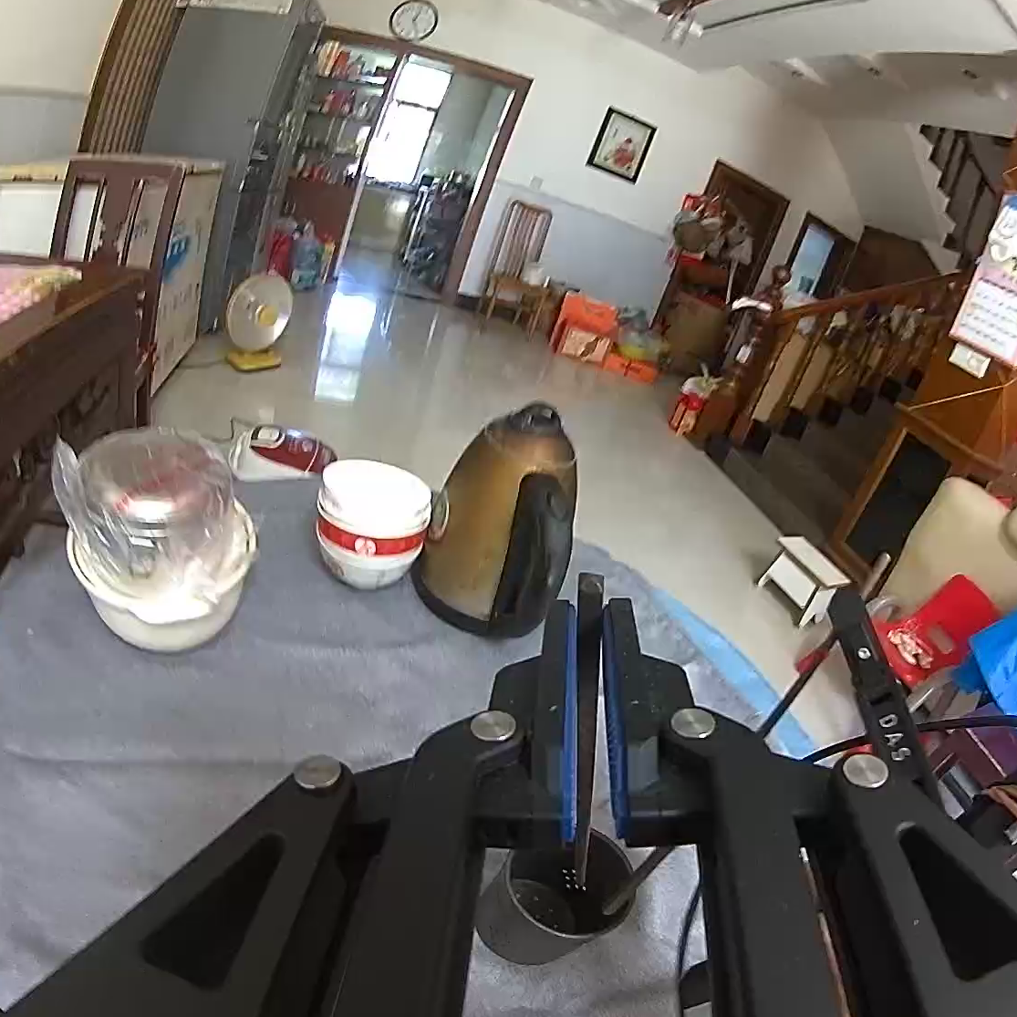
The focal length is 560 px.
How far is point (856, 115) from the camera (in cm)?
377.9
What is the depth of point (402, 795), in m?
0.067
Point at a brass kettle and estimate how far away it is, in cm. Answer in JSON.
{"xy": [491, 568], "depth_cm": 53.5}
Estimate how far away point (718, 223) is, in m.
4.791
